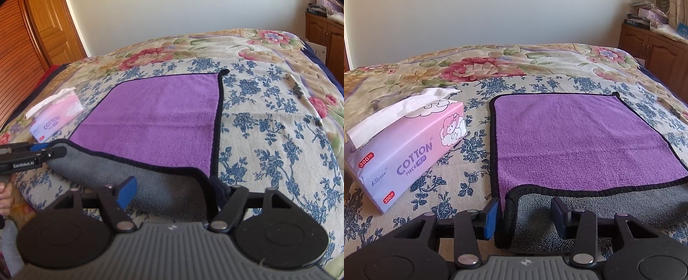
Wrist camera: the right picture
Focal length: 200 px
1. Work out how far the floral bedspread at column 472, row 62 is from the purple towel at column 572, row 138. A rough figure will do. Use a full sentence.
The straight-line distance between the floral bedspread at column 472, row 62 and the purple towel at column 572, row 138 is 21 in.
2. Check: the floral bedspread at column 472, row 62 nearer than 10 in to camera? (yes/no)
No.
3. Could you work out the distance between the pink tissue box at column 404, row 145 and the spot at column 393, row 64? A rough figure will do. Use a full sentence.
From the pink tissue box at column 404, row 145 to the spot at column 393, row 64 it is 29 in.
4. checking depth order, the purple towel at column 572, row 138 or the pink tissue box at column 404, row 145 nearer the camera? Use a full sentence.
Comparing how far the purple towel at column 572, row 138 and the pink tissue box at column 404, row 145 are from the camera, the nearer is the pink tissue box.
